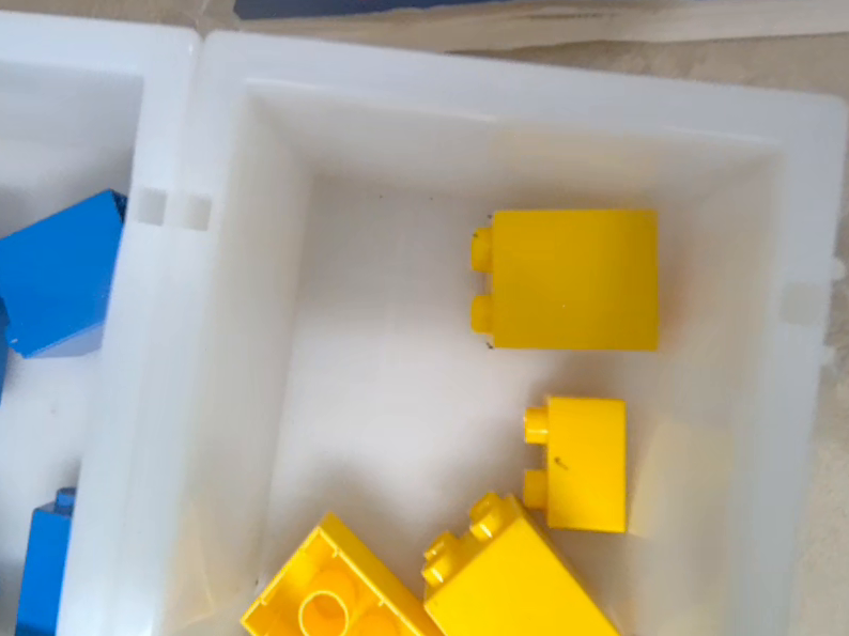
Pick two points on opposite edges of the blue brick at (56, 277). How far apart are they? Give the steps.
Real size ≈ 3.6 cm
Edge pixels: (56, 213), (56, 354)
Size in the image = 354 - 213 = 141 px
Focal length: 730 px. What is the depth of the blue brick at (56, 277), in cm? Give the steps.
Depth = focal length · real size / size in the image = 730 · 3.6 / 141 = 18.6 cm
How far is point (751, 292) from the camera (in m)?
0.131
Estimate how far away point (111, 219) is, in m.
0.198
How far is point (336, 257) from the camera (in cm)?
21.7
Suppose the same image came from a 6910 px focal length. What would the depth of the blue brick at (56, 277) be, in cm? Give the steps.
Depth = focal length · real size / size in the image = 6910 · 3.6 / 141 = 176.4 cm
